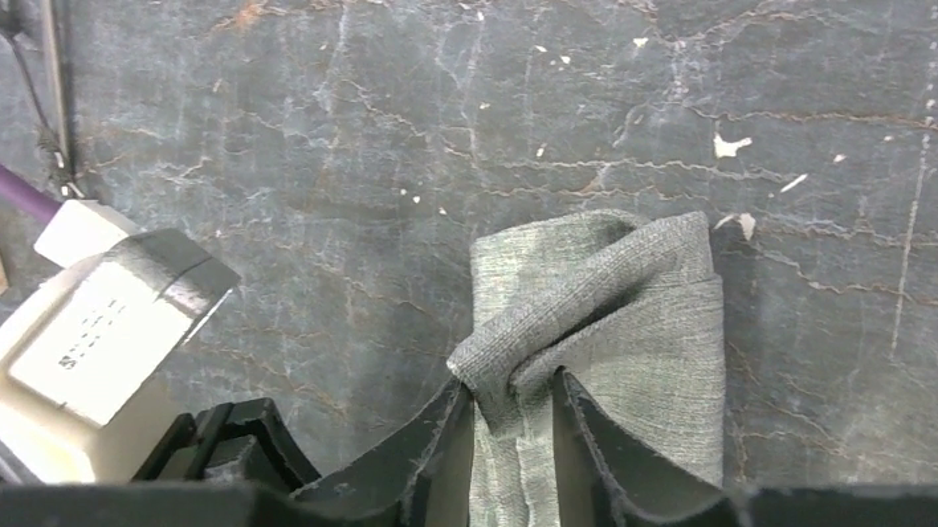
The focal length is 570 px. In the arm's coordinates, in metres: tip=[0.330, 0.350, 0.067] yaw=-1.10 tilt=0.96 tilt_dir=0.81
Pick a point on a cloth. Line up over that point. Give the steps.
Cloth: at (594, 281)
Where the gripper would land: (512, 384)
Offset right in the image ≈ 0.018 m
Offset up in the image ≈ 0.027 m
Image right, in the arm's axes = (cos(yaw), sin(yaw)) = (cos(-1.10), sin(-1.10)) = (0.454, -0.891)
Image up, in the arm's axes = (-sin(yaw), cos(yaw)) = (0.891, 0.454)
Move = offset right × image right + offset up × image up = 0.018 × (0.454, -0.891) + 0.027 × (0.891, 0.454) = (0.032, -0.004) m
Goal = tip + move = (0.330, 0.350) + (0.032, -0.004) = (0.362, 0.346) m
Distance to move = √(0.032² + (-0.004)²) = 0.032 m
Lined up before moving (within 0.02 m)? 0.032 ≥ 0.02, so no
